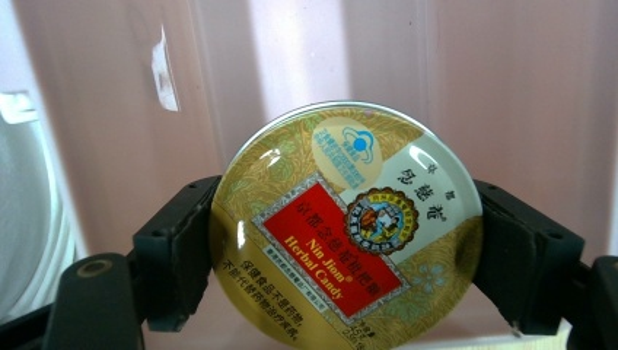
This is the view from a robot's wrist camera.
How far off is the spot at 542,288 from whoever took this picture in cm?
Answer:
6.1 centimetres.
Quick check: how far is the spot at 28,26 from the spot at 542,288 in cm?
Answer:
27.9 centimetres.
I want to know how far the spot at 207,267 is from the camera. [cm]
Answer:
7.7 centimetres.
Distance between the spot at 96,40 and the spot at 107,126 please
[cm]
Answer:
5.3 centimetres.
